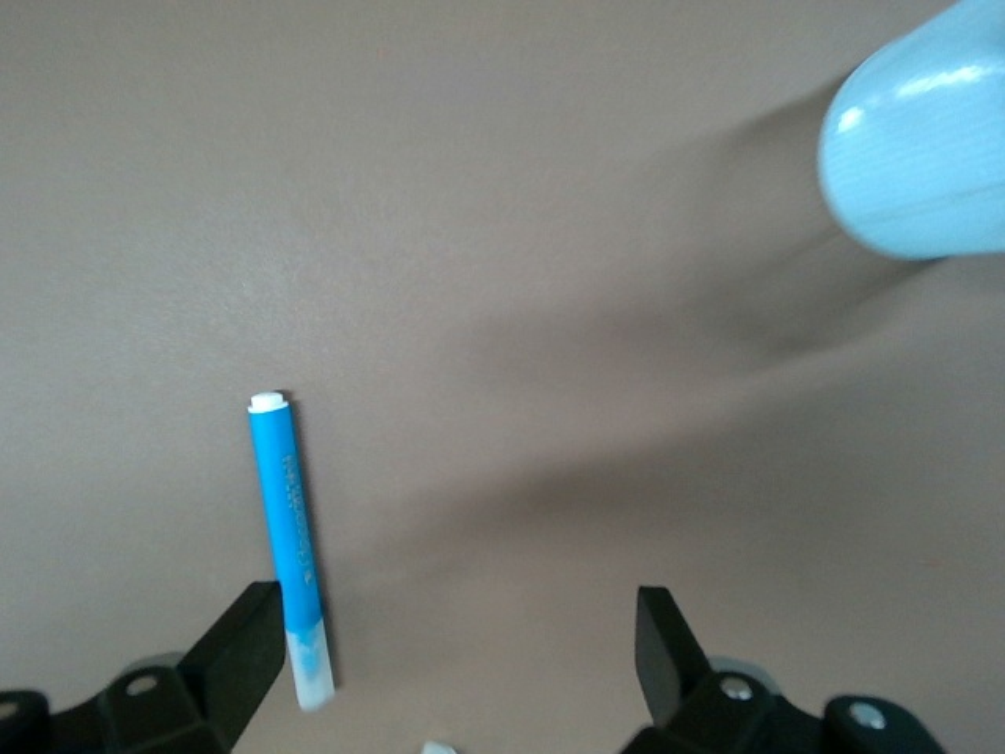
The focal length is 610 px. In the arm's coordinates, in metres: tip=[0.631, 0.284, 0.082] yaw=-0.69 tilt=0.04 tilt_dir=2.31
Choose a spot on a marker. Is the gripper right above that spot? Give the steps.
Marker: at (292, 550)
Where the gripper would land: (487, 501)
Offset right in the image ≈ -0.078 m
Offset up in the image ≈ -0.018 m
Image right, in the arm's axes = (cos(yaw), sin(yaw)) = (cos(-0.69), sin(-0.69)) = (0.771, -0.637)
Image up, in the arm's axes = (-sin(yaw), cos(yaw)) = (0.637, 0.771)
Move = offset right · image right + offset up · image up = -0.078 · (0.771, -0.637) + (-0.018) · (0.637, 0.771) = (-0.072, 0.036) m
Goal = tip + move = (0.631, 0.284) + (-0.072, 0.036) = (0.559, 0.320) m
Distance to move = √((-0.072)² + 0.036²) = 0.080 m
Lined up (within 0.02 m)? 0.080 ≥ 0.02, so no
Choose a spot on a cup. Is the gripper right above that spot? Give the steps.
Cup: at (920, 150)
Where the gripper would land: (487, 501)
Offset right in the image ≈ 0.130 m
Offset up in the image ≈ 0.123 m
Image right, in the arm's axes = (cos(yaw), sin(yaw)) = (cos(-0.69), sin(-0.69)) = (0.771, -0.637)
Image up, in the arm's axes = (-sin(yaw), cos(yaw)) = (0.637, 0.771)
Move = offset right · image right + offset up · image up = 0.130 · (0.771, -0.637) + 0.123 · (0.637, 0.771) = (0.179, 0.012) m
Goal = tip + move = (0.631, 0.284) + (0.179, 0.012) = (0.810, 0.296) m
Distance to move = √(0.179² + 0.012²) = 0.179 m
Lined up (within 0.02 m)? 0.179 ≥ 0.02, so no
